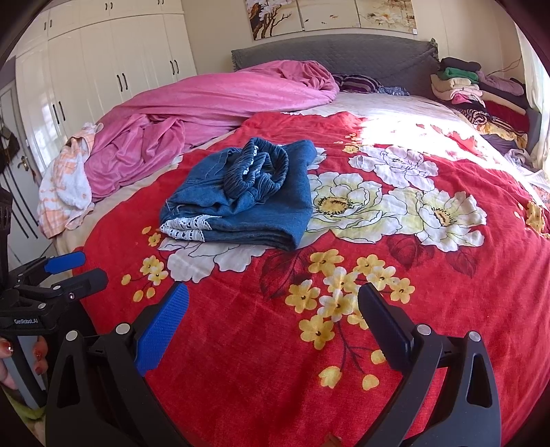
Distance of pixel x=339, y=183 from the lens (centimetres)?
From the lens, pixel x=339, y=183 is about 28.8 centimetres away.
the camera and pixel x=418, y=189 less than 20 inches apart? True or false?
true
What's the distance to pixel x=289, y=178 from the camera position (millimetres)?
From the lens, pixel x=289, y=178 is about 269 millimetres away.
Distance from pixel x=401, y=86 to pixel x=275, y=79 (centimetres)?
A string stretched from pixel x=275, y=79 to pixel x=401, y=86 would measure 144.5 centimetres.
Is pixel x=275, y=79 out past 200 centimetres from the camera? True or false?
false
